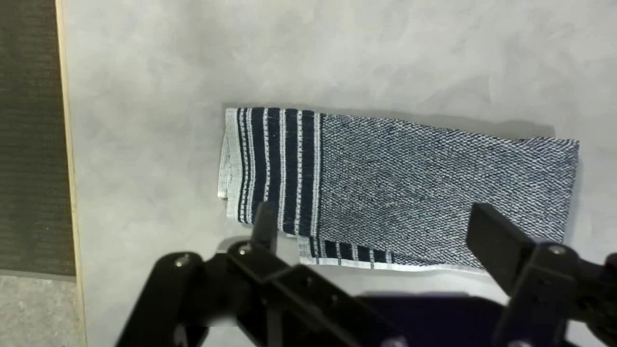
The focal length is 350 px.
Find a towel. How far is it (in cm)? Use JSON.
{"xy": [409, 178], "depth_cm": 40.7}
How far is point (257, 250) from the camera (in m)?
0.113
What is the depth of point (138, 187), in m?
0.464
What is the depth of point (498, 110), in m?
0.390
